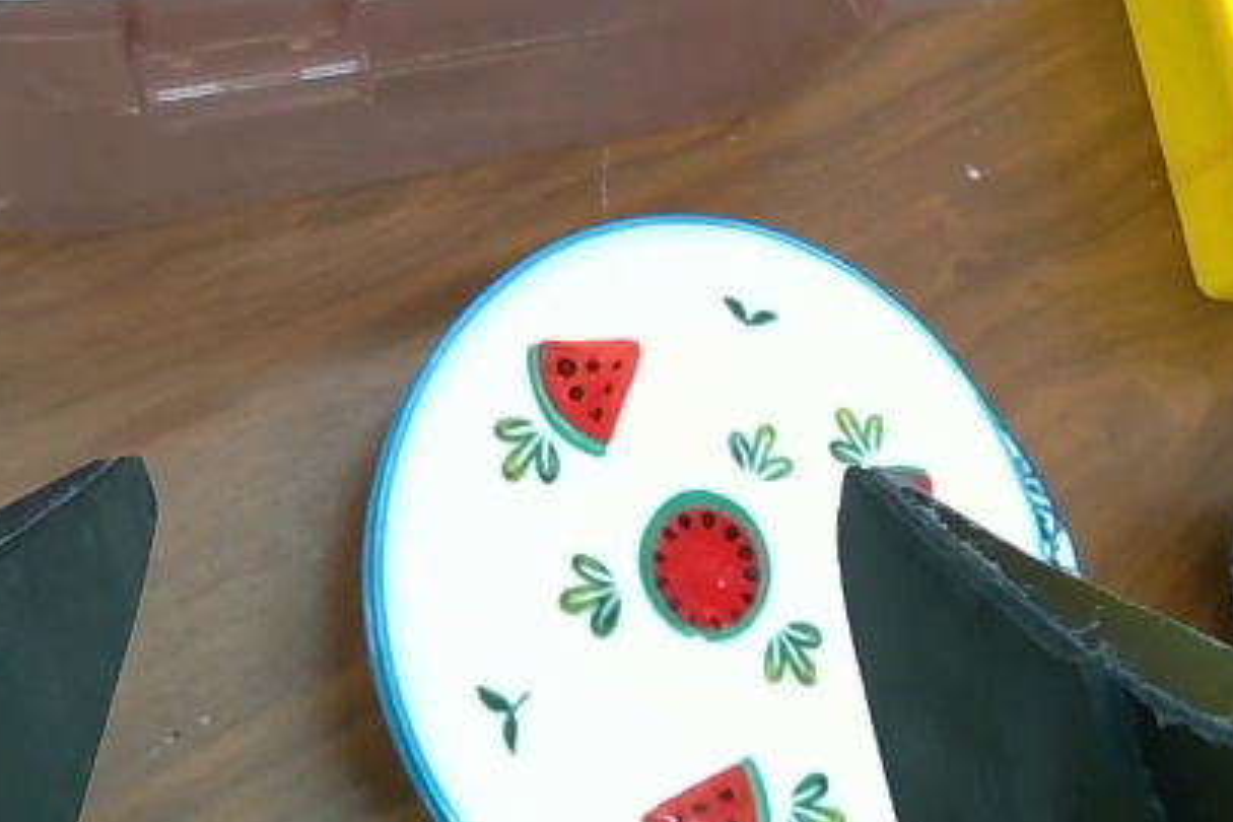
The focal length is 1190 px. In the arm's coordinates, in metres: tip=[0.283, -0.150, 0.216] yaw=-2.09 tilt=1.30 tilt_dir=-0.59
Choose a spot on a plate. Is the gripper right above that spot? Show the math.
Plate: at (619, 680)
Where the gripper would land: (321, 698)
Error right in the image ≈ 0.072 m
Error up in the image ≈ 0.002 m
Image right, in the arm's axes = (cos(yaw), sin(yaw)) = (cos(-2.09), sin(-2.09)) = (-0.496, -0.868)
Image up, in the arm's axes = (-sin(yaw), cos(yaw)) = (0.868, -0.496)
Move = error right × image right + error up × image up = 0.072 × (-0.496, -0.868) + 0.002 × (0.868, -0.496) = (-0.034, -0.063) m
Goal = tip + move = (0.283, -0.150) + (-0.034, -0.063) = (0.249, -0.213) m
Length of the move = √((-0.034)² + (-0.063)²) = 0.072 m
Lined up (within 0.02 m)? 0.072 ≥ 0.02, so no
